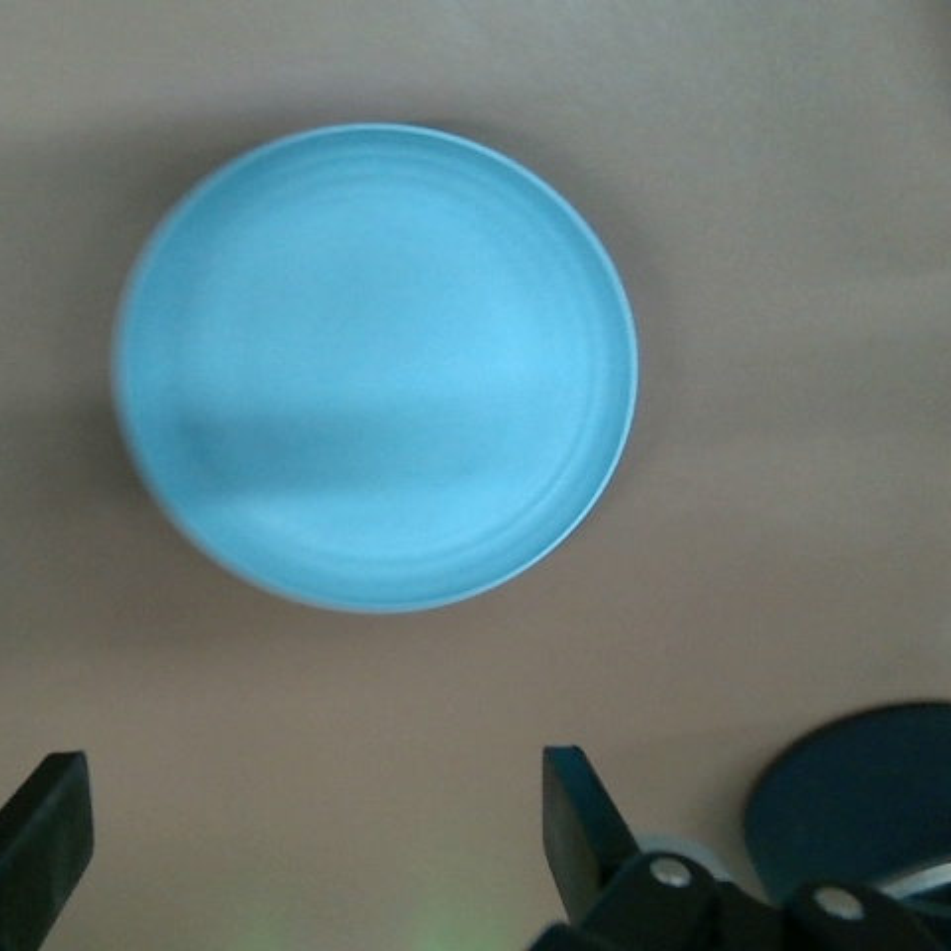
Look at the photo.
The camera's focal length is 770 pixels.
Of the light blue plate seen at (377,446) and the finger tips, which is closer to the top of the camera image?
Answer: The light blue plate seen at (377,446).
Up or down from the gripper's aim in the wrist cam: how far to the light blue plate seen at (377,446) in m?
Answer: Up by 0.054 meters.
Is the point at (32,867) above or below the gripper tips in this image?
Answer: Below.
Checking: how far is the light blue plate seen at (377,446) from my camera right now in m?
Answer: 0.329 meters.
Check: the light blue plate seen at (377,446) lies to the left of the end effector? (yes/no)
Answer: No.
